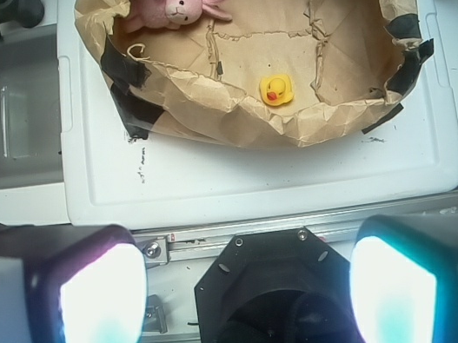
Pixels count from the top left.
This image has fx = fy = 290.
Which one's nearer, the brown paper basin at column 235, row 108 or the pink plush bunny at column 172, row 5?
The brown paper basin.
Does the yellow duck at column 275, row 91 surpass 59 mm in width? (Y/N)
N.
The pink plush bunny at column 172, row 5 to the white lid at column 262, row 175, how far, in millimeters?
185 mm.
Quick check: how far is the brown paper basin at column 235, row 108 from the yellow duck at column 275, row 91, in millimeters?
99 mm.
